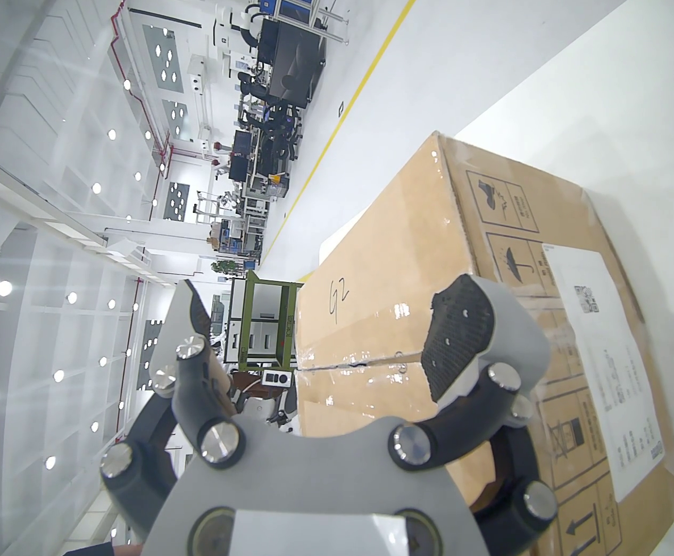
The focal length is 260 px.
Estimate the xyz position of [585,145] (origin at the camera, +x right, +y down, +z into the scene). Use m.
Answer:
(0.206, -0.109, 0.192)

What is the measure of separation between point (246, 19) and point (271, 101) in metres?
0.888

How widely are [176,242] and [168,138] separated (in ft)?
8.216

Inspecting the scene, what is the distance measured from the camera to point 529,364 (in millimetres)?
72

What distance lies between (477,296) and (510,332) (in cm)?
1.3

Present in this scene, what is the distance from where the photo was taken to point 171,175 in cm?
536.6

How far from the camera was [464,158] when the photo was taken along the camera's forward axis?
0.131 m

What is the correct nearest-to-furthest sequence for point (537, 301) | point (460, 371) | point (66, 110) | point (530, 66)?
point (460, 371) < point (537, 301) < point (530, 66) < point (66, 110)

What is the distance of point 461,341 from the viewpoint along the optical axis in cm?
7.7

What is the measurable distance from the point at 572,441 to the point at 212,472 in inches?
5.69

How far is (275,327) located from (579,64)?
203.7 cm

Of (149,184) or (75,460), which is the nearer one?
(75,460)

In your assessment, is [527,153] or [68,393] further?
[68,393]

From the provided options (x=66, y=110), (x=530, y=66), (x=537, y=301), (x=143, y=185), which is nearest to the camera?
(x=537, y=301)

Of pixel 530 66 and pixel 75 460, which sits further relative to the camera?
pixel 75 460

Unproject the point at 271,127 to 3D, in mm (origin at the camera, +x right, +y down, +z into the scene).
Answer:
(-950, -2149, 3473)

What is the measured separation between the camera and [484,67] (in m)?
0.968

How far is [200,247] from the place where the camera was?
5.275 meters

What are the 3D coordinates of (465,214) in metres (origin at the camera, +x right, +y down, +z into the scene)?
(0.062, -0.030, 0.122)

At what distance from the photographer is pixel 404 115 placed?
145.3 centimetres

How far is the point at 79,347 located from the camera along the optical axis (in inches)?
174.19

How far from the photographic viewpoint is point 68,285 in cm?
420.1

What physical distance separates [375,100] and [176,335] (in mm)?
2192
